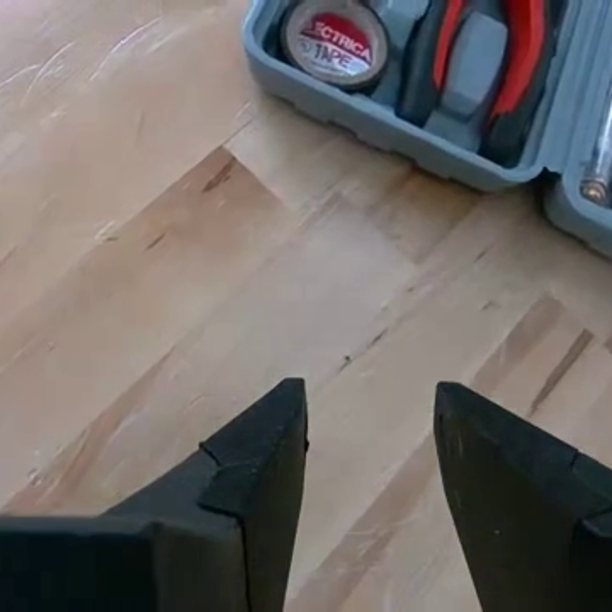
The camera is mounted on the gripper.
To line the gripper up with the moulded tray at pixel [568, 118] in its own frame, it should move 90 millimetres to the right and 53 millimetres up.
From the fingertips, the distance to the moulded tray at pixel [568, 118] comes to 172 millimetres.
